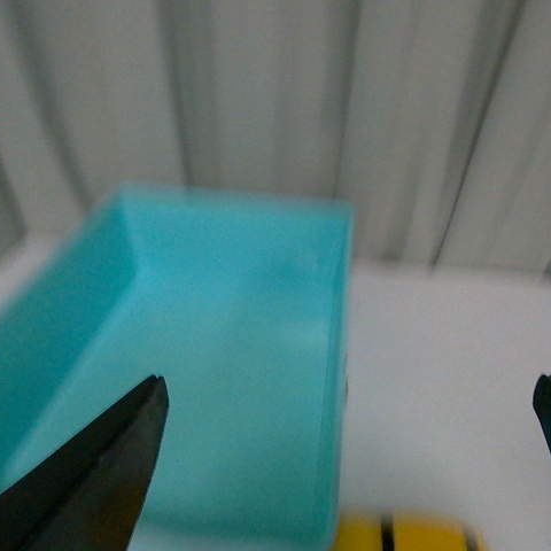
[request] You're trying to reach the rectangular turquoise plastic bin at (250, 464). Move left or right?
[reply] Left
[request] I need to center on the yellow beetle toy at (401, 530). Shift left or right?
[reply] Right
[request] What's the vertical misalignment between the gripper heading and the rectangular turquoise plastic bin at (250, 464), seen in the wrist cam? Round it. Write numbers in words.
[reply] Down by twenty-one centimetres
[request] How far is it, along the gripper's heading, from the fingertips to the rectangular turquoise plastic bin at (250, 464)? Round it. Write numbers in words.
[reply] Fifteen centimetres
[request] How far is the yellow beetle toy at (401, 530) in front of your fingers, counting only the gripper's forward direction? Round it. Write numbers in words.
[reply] Eight centimetres
